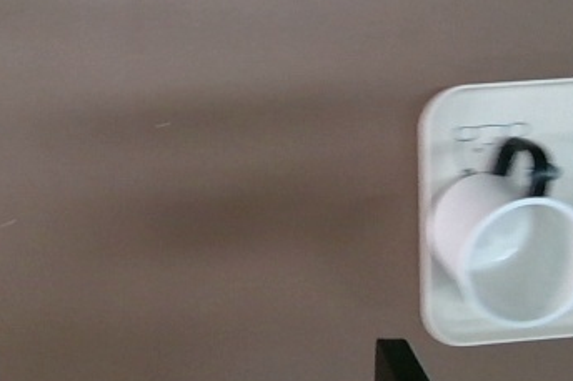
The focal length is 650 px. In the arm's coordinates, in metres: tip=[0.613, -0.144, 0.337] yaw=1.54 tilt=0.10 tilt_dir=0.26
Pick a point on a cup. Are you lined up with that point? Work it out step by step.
Cup: at (518, 252)
Where the gripper would land: (203, 112)
Error right in the image ≈ 0.258 m
Error up in the image ≈ -0.125 m
Image right, in the arm's axes = (cos(yaw), sin(yaw)) = (cos(1.54), sin(1.54)) = (0.031, 1.000)
Image up, in the arm's axes = (-sin(yaw), cos(yaw)) = (-1.000, 0.031)
Move = error right × image right + error up × image up = 0.258 × (0.031, 1.000) + (-0.125) × (-1.000, 0.031) = (0.133, 0.254) m
Goal = tip + move = (0.613, -0.144) + (0.133, 0.254) = (0.746, 0.110) m
Distance to move = √(0.133² + 0.254²) = 0.287 m
Lined up (within 0.02 m)? 0.287 ≥ 0.02, so no
